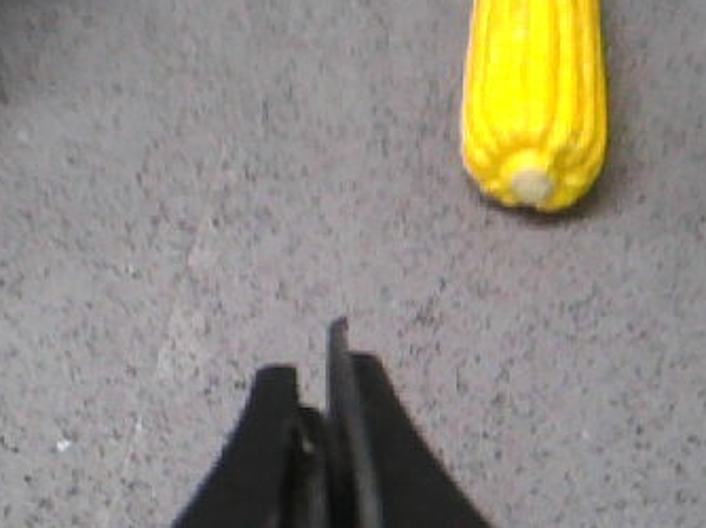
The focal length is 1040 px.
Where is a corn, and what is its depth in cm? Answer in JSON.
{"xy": [535, 117], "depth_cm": 34.0}
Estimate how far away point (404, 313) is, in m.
0.346
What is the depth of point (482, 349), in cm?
33.5
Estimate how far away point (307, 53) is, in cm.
43.1
